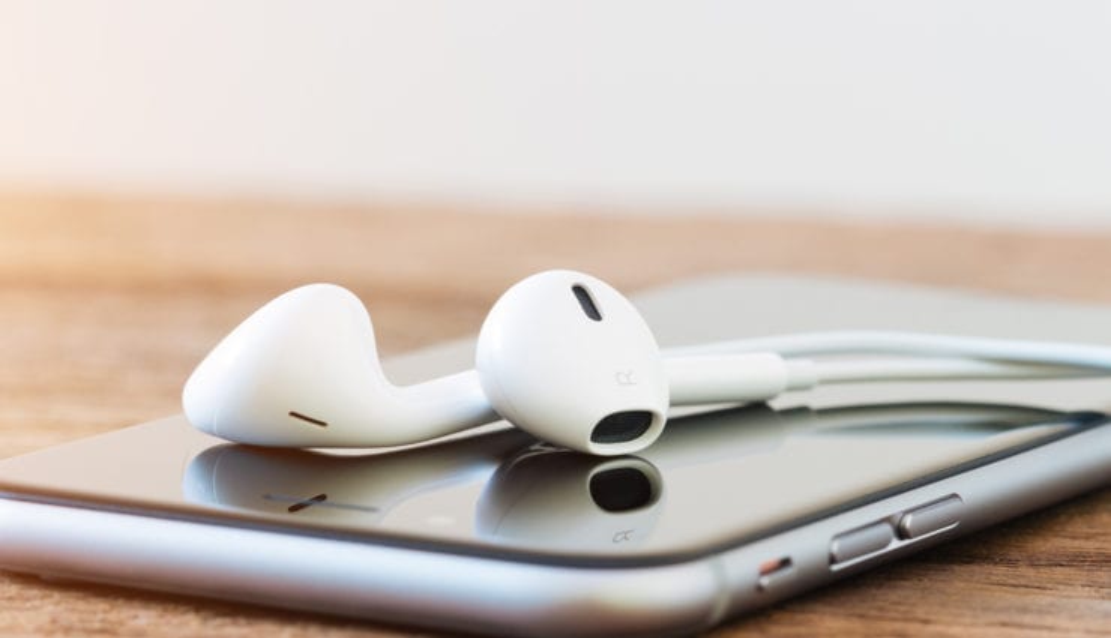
need width of the white cable located at (934,371)
I need it in cm. Use a full sentence. The width of the white cable located at (934,371) is 0.2 centimetres.
Tell me which of the white cable located at (934,371) and the phone side button located at (861,542) is more distant from the lens. Use a full sentence. Of the white cable located at (934,371) and the phone side button located at (861,542), the one sitting further away is the white cable.
